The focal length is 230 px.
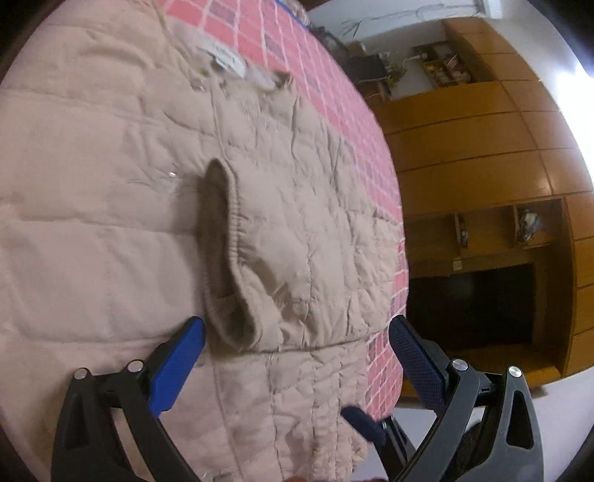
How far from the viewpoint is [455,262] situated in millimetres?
1643

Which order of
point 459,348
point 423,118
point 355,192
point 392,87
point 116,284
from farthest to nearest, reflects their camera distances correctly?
point 392,87
point 459,348
point 423,118
point 355,192
point 116,284

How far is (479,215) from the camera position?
4.112 ft

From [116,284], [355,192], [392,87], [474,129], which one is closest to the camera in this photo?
[116,284]

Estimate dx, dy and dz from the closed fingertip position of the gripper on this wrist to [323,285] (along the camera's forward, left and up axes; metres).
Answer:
(0.049, -0.021, 0.008)

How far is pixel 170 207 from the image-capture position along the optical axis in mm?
103

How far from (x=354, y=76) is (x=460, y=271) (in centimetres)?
201.0

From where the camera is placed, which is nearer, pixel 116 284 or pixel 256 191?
pixel 116 284

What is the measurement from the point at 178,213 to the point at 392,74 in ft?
10.335

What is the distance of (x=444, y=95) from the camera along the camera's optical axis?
1234mm

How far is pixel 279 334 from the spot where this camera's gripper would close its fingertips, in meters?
0.026

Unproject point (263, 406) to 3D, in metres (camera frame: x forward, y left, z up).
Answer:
(0.131, 0.023, -0.108)

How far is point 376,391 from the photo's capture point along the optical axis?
380 millimetres

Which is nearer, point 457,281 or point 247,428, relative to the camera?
point 247,428

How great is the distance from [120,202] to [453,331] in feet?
8.170

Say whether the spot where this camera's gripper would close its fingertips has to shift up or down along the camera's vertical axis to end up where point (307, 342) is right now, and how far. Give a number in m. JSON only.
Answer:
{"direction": "down", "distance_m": 0.036}

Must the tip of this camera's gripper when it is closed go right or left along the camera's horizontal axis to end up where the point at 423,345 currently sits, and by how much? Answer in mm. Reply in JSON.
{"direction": "right", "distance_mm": 55}

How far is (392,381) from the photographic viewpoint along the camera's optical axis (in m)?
0.486

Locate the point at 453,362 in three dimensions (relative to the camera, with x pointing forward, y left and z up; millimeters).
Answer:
(64, -60, -43)

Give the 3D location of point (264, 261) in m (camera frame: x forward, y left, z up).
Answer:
(0.131, 0.019, -0.006)

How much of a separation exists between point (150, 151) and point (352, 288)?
21.1cm

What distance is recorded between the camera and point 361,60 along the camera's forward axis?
1.573 meters

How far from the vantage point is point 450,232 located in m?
1.417

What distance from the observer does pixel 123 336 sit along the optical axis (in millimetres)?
74

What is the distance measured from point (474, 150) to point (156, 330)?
1850 millimetres

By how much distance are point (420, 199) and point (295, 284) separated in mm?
1573

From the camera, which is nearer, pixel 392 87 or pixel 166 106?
pixel 166 106
